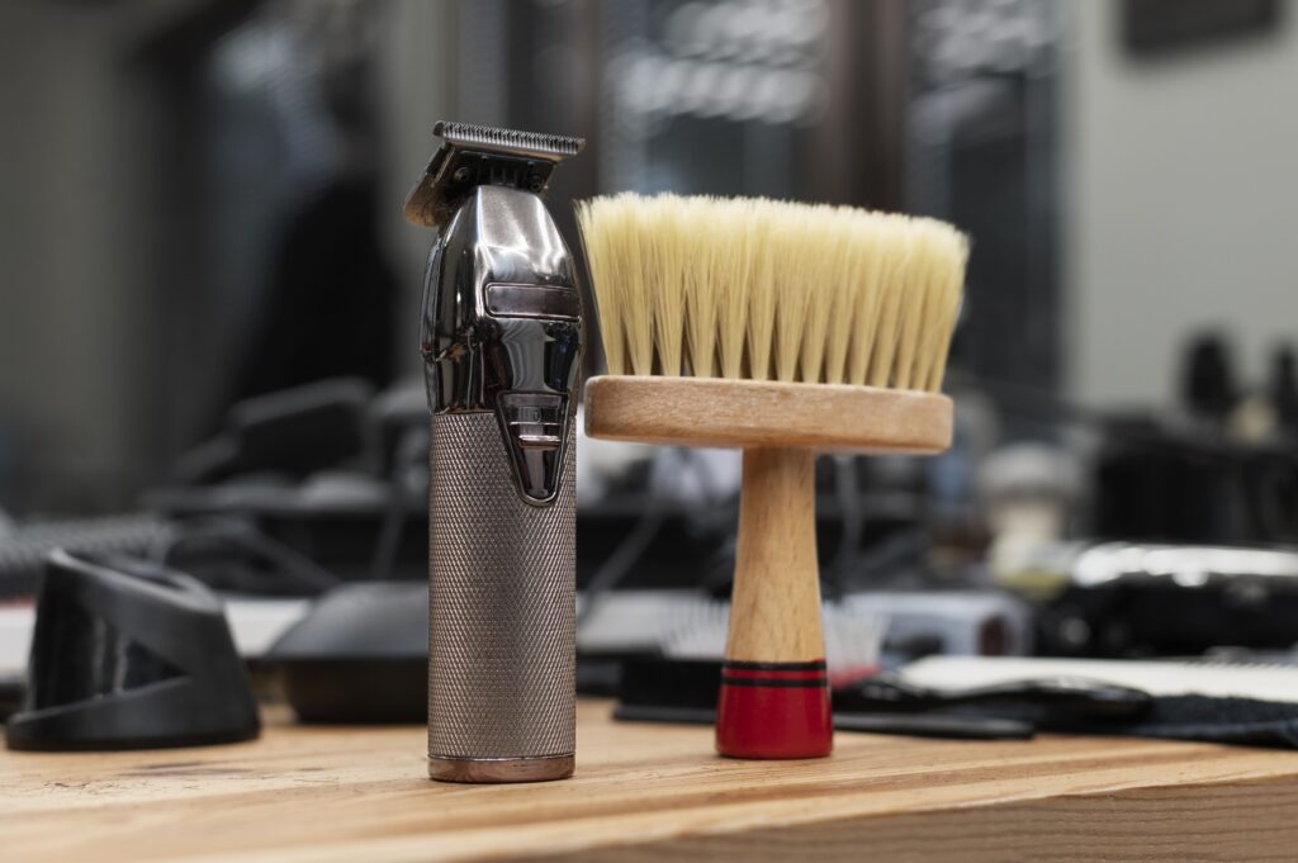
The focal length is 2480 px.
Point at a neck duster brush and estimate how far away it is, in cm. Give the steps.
Position in the image: (772, 396)
Endpoints: (761, 202), (789, 754)
Apparent size = sqrt((789 - 761)**2 + (754 - 202)**2) = 553 px
True size ~ 15.1 cm
Depth = focal length * true size / apparent size = 2480 * 15.1 / 553 = 67.7 cm
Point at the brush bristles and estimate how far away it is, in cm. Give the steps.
Position in the image: (772, 290)
Endpoints: (593, 271), (956, 307)
Apparent size = sqrt((956 - 593)**2 + (307 - 271)**2) = 365 px
True size ~ 9.9 cm
Depth = focal length * true size / apparent size = 2480 * 9.9 / 365 = 67.3 cm
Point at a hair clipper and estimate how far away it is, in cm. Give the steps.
Position in the image: (498, 460)
Endpoints: (488, 127), (503, 781)
Apparent size = sqrt((503 - 488)**2 + (781 - 127)**2) = 654 px
True size ~ 16.7 cm
Depth = focal length * true size / apparent size = 2480 * 16.7 / 654 = 63.3 cm
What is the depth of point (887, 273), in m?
0.69
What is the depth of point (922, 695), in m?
0.77
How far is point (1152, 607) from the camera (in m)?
0.99
